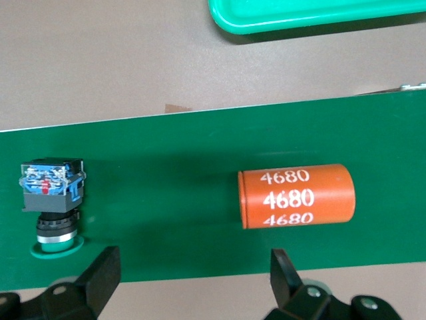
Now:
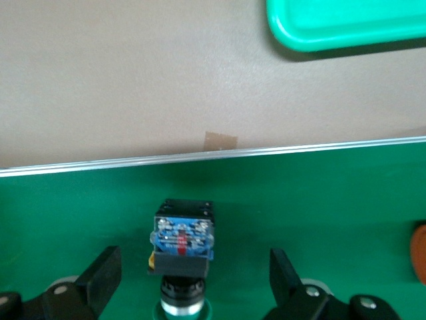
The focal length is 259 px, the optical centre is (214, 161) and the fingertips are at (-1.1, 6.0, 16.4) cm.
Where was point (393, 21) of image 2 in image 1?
[313, 10]
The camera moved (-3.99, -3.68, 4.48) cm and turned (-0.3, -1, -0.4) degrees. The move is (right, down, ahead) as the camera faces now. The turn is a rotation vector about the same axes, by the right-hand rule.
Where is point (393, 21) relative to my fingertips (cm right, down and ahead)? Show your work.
Match in image 1: (313, 10)
Lens distortion: small
With the camera's turn undone = (313, 10) rotated by (0.3, 1, 0.4) degrees = (320, 8)
Disparity in x = 320 − 393 = -73 px
Pixels from centre = 320 − 214 = 106 px
Depth = (focal length × move right − pixels from centre × move ahead) ÷ disparity = (259 × (-3.99) − 106 × 4.48) ÷ (-73) = (-1033.41 − 474.88) ÷ (-73) = -1508.29 ÷ (-73) = 20.7 cm
Right of the camera ≈ 14.5 cm
Down from the camera ≈ -11.3 cm
From the fingertips = (right, down, depth) − fingertips = (14.5, -11.3, 20.7) − (-1.1, 6.0, 16.4) = (15.6, -17.3, 4.3) cm
Would closing now pinch that exact spot? no
